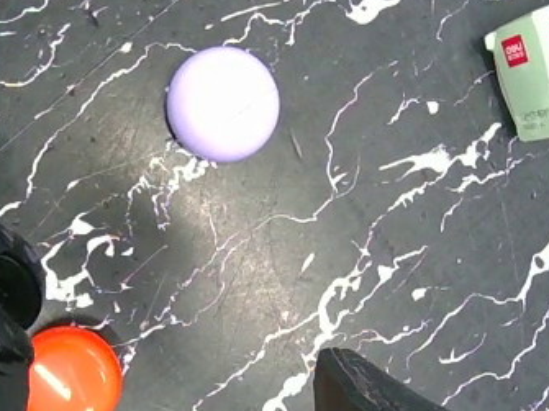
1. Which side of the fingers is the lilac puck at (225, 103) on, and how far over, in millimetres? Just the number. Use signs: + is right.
19
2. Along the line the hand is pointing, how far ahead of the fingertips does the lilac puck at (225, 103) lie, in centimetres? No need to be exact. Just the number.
15
